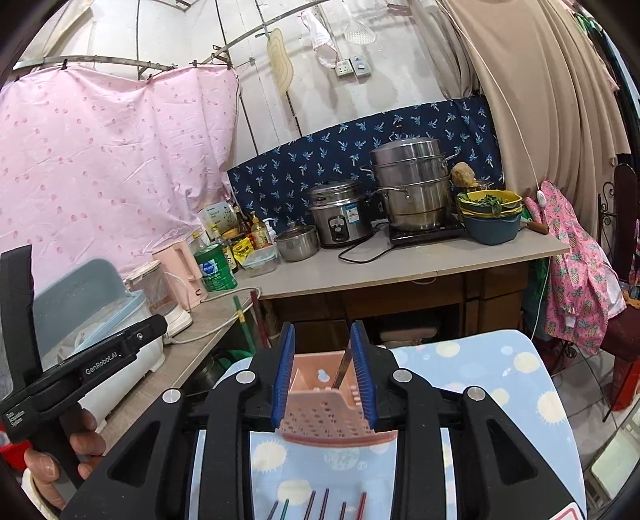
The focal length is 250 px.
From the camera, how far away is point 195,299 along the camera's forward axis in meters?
0.811

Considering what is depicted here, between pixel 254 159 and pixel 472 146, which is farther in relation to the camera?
pixel 254 159

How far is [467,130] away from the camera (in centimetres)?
85.3

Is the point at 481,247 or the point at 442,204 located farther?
the point at 442,204

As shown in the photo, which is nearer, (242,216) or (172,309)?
(172,309)

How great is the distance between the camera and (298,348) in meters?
1.037

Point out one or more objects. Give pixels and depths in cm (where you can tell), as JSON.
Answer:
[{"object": "dark stick", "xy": [343, 370]}, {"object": "holder", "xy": [320, 412], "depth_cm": 27.0}]

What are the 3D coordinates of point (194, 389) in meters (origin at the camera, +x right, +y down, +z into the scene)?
(-0.405, 0.381, 0.647)

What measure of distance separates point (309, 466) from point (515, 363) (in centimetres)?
37.6

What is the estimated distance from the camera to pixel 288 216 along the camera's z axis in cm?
136.1

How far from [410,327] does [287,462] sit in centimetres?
95.0

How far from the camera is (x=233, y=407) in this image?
0.062 metres

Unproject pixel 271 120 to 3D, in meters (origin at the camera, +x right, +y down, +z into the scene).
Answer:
(-0.286, -0.837, 1.200)

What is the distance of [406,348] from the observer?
46.1cm

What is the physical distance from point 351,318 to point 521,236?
0.702 m

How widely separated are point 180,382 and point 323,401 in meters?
0.383

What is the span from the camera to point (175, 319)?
676mm

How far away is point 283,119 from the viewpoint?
1.185m
